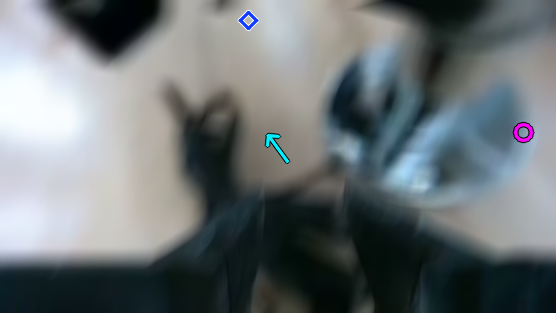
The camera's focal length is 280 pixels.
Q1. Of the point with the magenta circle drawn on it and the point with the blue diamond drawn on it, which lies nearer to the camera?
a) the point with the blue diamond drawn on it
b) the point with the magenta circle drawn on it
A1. b)

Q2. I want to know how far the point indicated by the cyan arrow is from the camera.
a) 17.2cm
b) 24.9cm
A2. a)

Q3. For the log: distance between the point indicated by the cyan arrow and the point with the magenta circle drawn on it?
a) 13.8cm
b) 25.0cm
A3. a)

